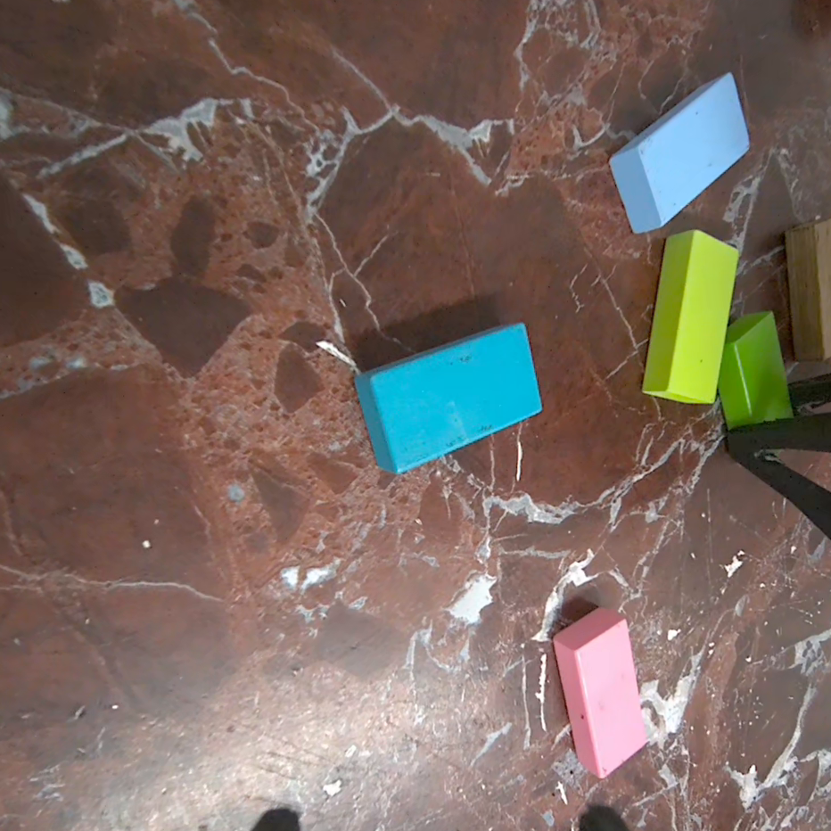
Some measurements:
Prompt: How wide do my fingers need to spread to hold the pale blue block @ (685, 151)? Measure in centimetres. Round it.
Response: 3 centimetres

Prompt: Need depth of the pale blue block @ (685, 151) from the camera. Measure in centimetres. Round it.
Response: 23 centimetres

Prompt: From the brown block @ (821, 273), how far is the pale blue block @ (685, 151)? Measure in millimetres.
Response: 107 millimetres

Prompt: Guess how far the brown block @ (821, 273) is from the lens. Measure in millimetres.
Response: 284 millimetres

